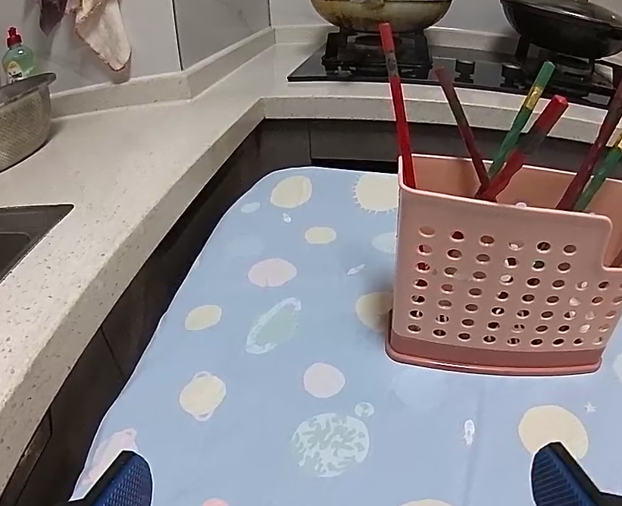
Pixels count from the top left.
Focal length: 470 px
Q: Estimate, in the real 3D scene, the distance from point (175, 165) to the pink perforated utensil holder located at (511, 283). (in m) Reply in plain English.
A: The estimated distance from the pink perforated utensil holder located at (511, 283) to point (175, 165) is 0.414 meters.
Q: Can you tell if point (312, 123) is closer to the camera than point (9, 402)? Reply YES or NO.
A: NO
Q: Need the farther of the pink perforated utensil holder located at (511, 283) and point (175, 165) from the camera. Reply in plain English.
A: Of the two, the pink perforated utensil holder located at (511, 283) and point (175, 165), the farther is point (175, 165).
